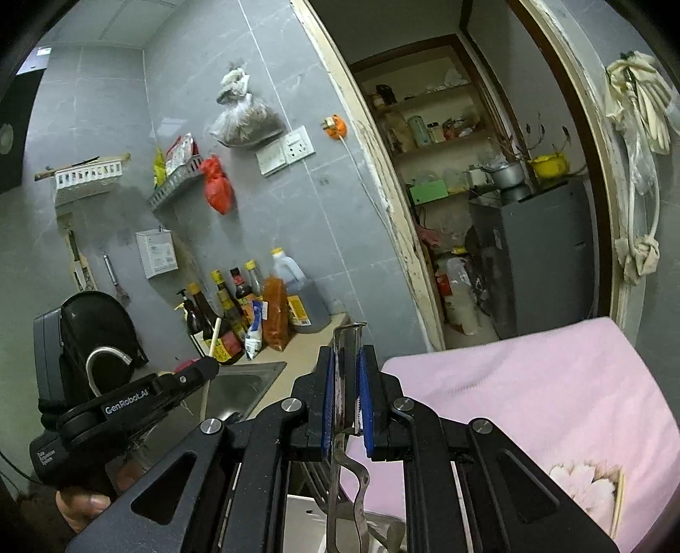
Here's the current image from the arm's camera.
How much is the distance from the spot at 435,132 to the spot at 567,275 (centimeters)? approx 132.4 cm
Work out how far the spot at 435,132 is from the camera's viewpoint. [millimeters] It's about 1556 mm away.
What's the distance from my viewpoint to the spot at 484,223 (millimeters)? It's 1106 mm away.
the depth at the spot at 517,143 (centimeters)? About 125.6 cm.
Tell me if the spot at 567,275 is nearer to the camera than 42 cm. no
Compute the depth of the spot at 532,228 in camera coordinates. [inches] Close to 32.1 in.
